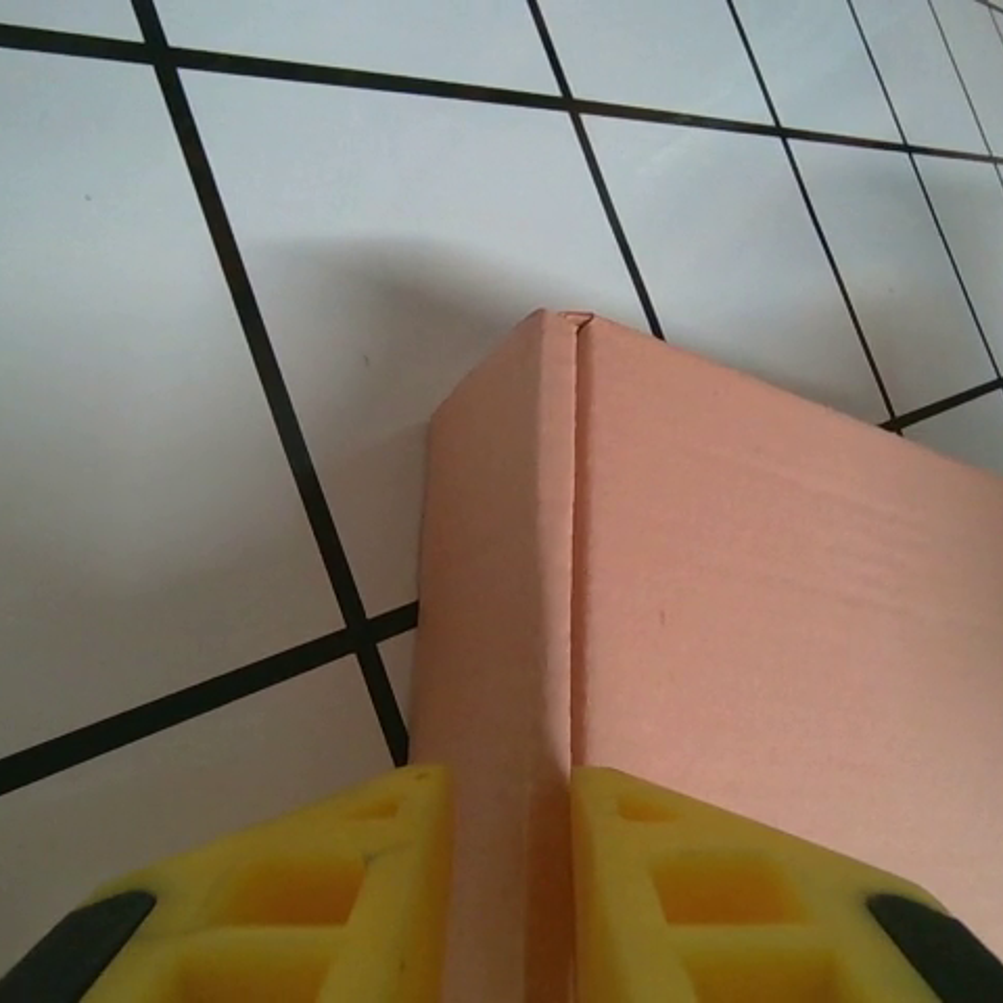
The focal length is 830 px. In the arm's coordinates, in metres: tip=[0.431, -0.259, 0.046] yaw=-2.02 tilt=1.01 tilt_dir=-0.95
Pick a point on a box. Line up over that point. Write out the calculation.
Box: pixel (792, 567)
Going straight down, the gripper lands at: (507, 807)
Gap right in the picture ≈ 0.047 m
Gap up in the picture ≈ 0.035 m
Picture right, in the arm's axes = (cos(yaw), sin(yaw)) = (cos(-2.02), sin(-2.02)) = (-0.434, -0.901)
Picture up, in the arm's axes = (-sin(yaw), cos(yaw)) = (0.901, -0.434)
Move = gap right × picture right + gap up × picture up = 0.047 × (-0.434, -0.901) + 0.035 × (0.901, -0.434) = (0.011, -0.058) m
New position = tip + move = (0.431, -0.259) + (0.011, -0.058) = (0.442, -0.317) m
Distance to move = √(0.011² + (-0.058)²) = 0.059 m
Lined up before the move (within 0.02 m)? 0.059 ≥ 0.02, so no
